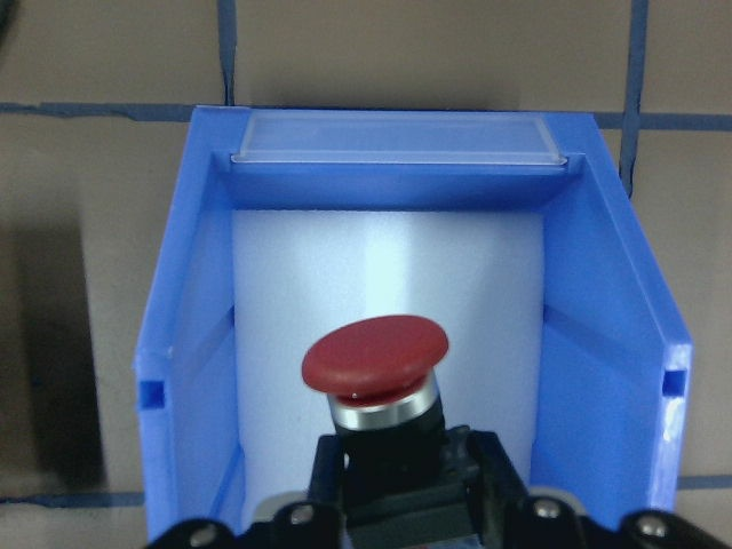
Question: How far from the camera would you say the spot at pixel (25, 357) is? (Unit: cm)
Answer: 32.3cm.

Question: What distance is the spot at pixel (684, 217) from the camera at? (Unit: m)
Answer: 0.332m.

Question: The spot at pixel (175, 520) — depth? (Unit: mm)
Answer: 196mm.

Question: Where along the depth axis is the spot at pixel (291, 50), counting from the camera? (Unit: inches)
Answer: 11.9in.

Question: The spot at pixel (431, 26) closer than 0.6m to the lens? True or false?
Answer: True.

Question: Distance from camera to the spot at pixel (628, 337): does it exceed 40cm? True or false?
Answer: False.

